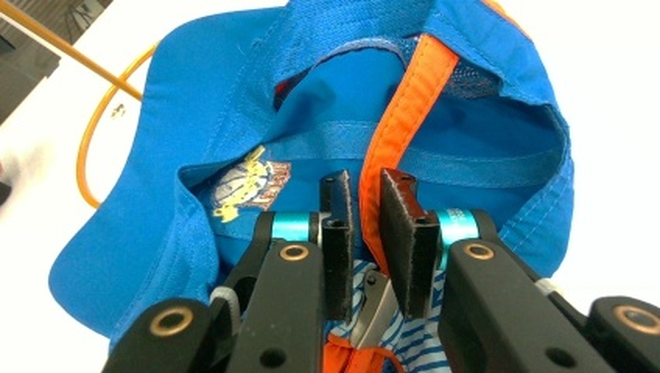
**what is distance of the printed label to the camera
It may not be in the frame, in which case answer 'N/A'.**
17.7cm.

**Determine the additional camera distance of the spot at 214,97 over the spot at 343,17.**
4.3cm.

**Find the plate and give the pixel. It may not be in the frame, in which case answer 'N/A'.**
N/A

